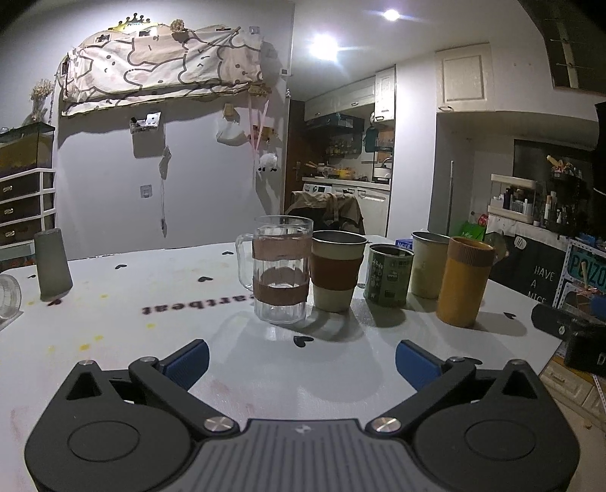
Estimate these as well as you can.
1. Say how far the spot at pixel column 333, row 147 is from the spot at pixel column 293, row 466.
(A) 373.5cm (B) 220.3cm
(A)
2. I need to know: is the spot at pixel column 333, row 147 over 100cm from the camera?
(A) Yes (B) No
(A)
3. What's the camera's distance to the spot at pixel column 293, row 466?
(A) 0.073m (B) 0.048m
(B)
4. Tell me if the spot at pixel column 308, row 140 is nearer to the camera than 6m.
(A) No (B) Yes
(B)
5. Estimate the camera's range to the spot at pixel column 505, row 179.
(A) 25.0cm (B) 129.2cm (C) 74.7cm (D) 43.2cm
(B)
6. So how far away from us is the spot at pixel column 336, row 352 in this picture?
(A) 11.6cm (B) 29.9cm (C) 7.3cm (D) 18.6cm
(B)
